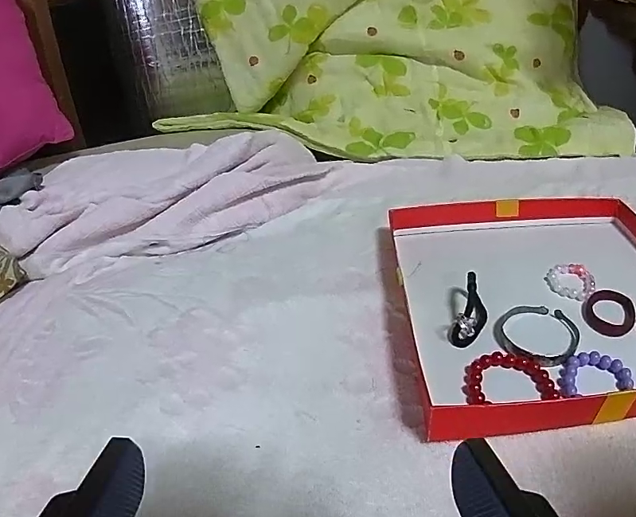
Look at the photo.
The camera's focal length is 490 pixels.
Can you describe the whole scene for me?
A shallow red box with a white inside sits on a pale, soft bed cover, holding several bracelets and hair ties. Behind it are light green fabric with a leaf pattern and a bright pink cushion, with a crumpled pale pink cloth on the left. Two dark gripper tips show at the bottom edge.

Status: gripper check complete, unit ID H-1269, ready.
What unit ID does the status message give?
The unit ID is H-1269.

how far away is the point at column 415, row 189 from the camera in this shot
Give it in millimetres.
609 mm

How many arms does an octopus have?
An octopus has eight arms.

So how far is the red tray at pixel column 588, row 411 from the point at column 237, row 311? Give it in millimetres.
294 mm

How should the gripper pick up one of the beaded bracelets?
Pinch it gently by a few beads and lift slowly so the string doesn't snap.

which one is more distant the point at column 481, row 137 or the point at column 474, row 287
the point at column 481, row 137

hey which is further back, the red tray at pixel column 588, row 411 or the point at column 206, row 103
the point at column 206, row 103

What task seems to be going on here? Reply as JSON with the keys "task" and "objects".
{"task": "possibly sorting or picking up accessories from an open box", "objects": ["beaded bracelets", "hair ties", "open cuff-style bracelet"]}

